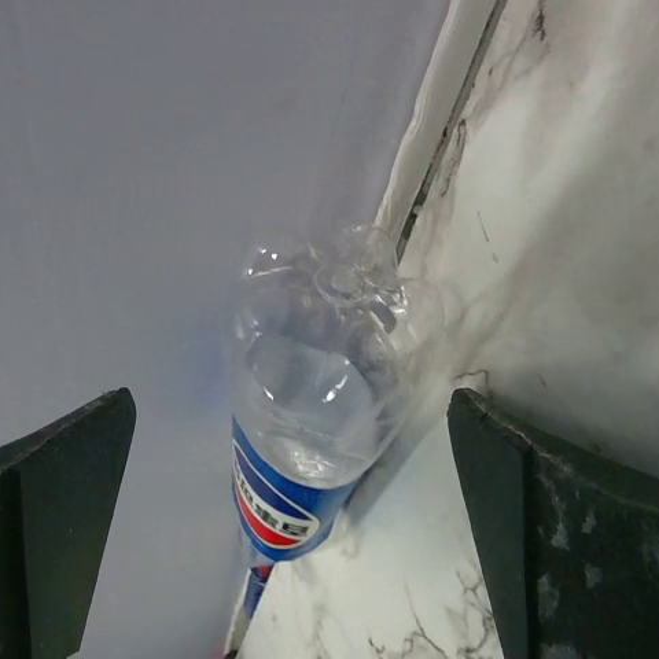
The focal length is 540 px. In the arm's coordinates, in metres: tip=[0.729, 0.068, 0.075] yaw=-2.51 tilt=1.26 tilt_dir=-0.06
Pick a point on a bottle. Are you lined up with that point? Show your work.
Bottle: at (328, 337)
Where the gripper would land if it went straight down: (433, 382)
Gap right in the image ≈ -0.026 m
Gap up in the image ≈ 0.012 m
Image right, in the arm's axes = (cos(yaw), sin(yaw)) = (cos(-2.51), sin(-2.51)) = (-0.807, -0.590)
Image up, in the arm's axes = (-sin(yaw), cos(yaw)) = (0.590, -0.807)
Move = gap right * image right + gap up * image up = -0.026 * (-0.807, -0.590) + 0.012 * (0.590, -0.807) = (0.028, 0.006) m
Target = tip + move = (0.729, 0.068) + (0.028, 0.006) = (0.757, 0.074) m
Distance to move = sqrt(0.028^2 + 0.006^2) = 0.029 m
Lined up (within 0.02 m)? 0.029 >= 0.02, so no
